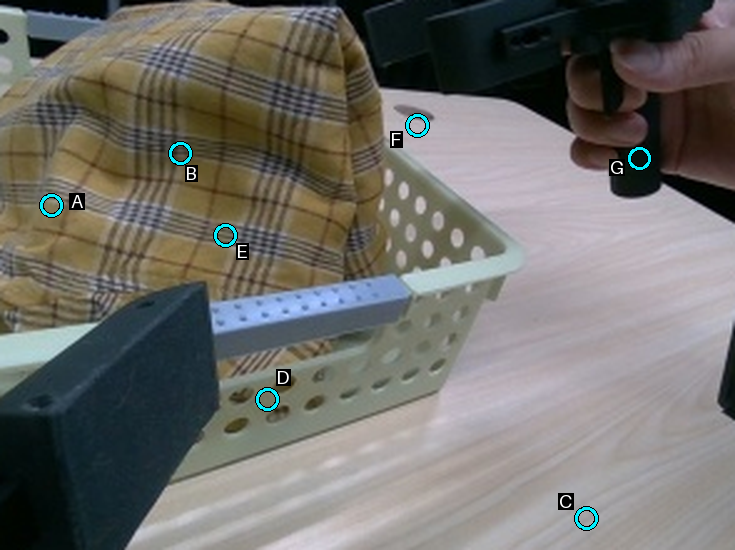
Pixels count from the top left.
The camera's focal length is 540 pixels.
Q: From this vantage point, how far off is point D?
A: It's 8 in away.
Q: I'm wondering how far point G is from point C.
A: I get 6 in.
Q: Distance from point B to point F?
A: Straight line: 17 in.
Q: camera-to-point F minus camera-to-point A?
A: That's about 16 in.
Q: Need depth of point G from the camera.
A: Around 10 in.
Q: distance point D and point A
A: Roughly 4 in.
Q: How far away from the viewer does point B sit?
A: Roughly 8 in from the viewpoint.
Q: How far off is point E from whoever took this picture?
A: Around 8 in.
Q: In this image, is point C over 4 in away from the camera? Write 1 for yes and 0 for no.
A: 1
